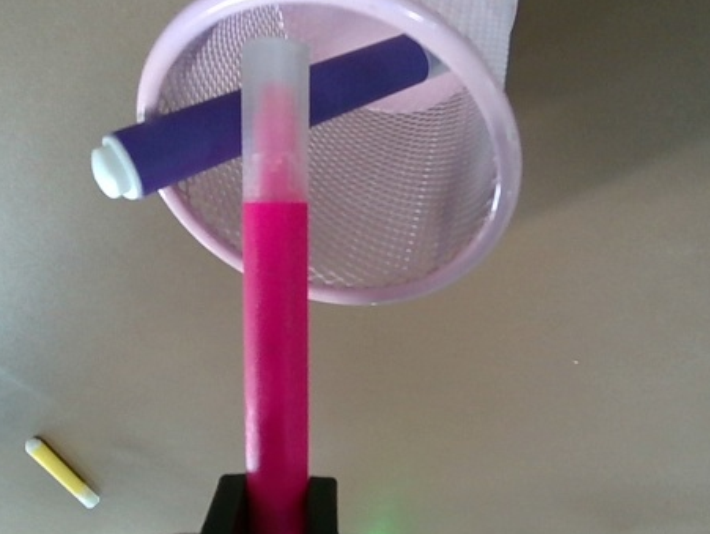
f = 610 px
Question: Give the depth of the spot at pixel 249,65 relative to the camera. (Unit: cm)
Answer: 12.5

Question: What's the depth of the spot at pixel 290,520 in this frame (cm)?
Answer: 13.6

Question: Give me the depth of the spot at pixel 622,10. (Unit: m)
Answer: 0.197

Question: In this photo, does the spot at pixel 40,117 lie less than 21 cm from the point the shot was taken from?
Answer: No

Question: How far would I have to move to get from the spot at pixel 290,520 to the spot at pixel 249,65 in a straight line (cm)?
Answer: 10.0

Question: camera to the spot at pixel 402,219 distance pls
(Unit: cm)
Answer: 17.4

